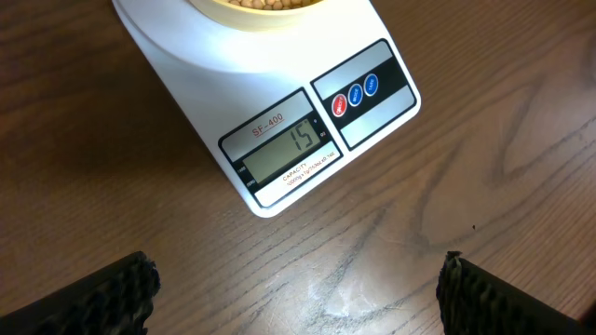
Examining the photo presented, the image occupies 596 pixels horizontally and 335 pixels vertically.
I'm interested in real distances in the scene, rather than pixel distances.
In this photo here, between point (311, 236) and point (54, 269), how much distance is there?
0.540 ft

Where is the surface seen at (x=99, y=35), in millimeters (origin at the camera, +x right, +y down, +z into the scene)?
(-132, -87, 196)

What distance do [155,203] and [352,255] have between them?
0.474ft

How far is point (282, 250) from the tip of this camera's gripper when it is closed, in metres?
0.12

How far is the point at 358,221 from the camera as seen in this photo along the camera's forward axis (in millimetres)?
231

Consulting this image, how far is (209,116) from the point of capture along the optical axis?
18.7 cm

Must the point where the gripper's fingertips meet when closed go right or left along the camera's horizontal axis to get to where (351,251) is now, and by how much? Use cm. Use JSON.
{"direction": "right", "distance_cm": 3.9}

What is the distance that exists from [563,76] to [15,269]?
1.499 feet

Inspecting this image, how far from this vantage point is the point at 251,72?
18.9cm

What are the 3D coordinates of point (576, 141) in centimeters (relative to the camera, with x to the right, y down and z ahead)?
(26.1, -2.4, 28.3)

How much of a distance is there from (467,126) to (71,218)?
0.992 feet

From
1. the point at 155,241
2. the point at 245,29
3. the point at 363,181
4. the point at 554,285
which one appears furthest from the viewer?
the point at 554,285

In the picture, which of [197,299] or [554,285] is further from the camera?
[554,285]

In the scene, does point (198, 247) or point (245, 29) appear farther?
point (198, 247)

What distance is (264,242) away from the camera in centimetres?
21.4

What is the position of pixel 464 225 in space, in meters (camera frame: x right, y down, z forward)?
(0.137, 0.049, 0.252)

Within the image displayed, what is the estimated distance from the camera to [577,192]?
0.28 metres

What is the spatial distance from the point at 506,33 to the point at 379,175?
181 mm

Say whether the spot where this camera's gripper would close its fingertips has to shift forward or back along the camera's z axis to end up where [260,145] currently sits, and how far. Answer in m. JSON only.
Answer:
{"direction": "forward", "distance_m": 0.101}

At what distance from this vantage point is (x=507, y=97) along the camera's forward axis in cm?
26.7

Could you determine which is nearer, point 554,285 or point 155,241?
point 155,241

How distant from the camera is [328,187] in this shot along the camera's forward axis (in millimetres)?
227

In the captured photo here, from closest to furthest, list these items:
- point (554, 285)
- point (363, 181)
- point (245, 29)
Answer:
point (245, 29)
point (363, 181)
point (554, 285)

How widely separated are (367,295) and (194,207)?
0.473ft

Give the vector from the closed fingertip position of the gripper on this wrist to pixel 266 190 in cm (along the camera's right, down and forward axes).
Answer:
(-2.1, -1.9, 10.4)

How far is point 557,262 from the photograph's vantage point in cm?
27.2

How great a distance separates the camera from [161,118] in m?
0.20
